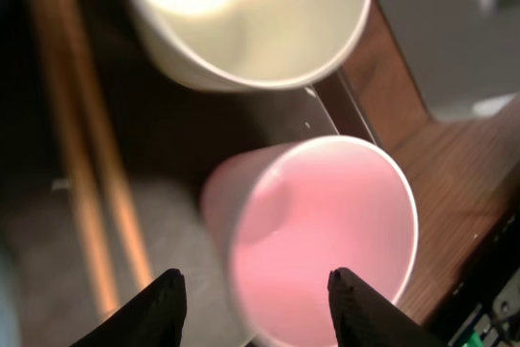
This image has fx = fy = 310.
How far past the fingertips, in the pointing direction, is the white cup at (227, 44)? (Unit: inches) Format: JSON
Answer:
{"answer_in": 4.2}
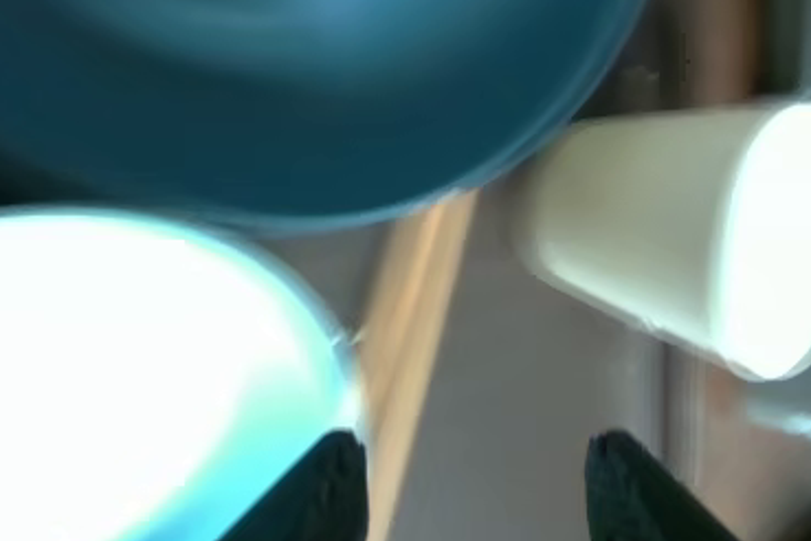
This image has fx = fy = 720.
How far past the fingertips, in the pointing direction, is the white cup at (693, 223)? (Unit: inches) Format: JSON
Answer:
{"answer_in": 3.7}
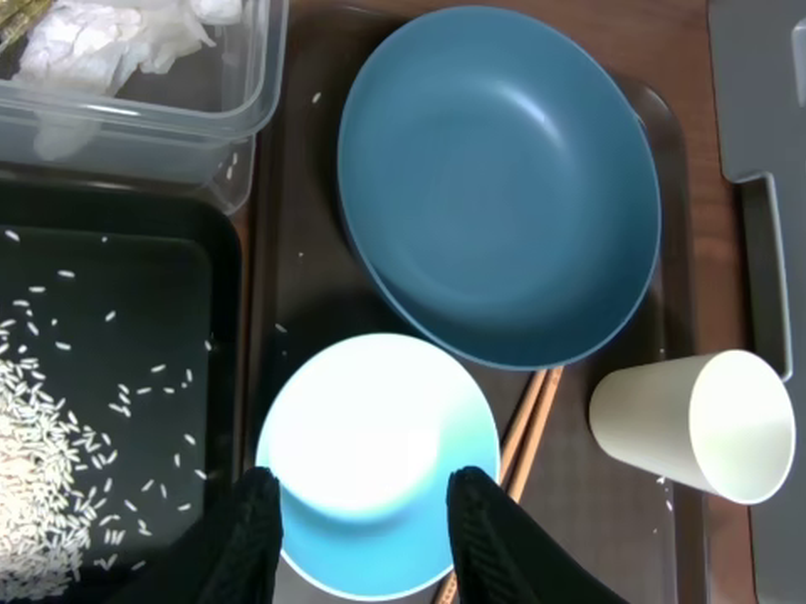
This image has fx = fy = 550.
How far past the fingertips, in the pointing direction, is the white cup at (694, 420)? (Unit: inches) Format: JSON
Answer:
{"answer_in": 5.6}
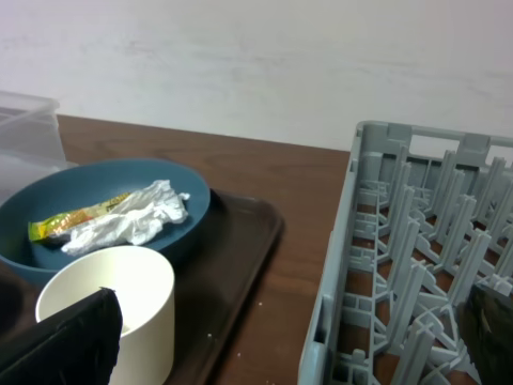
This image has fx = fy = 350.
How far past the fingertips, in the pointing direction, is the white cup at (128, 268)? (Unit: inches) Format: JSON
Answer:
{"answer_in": 4.7}
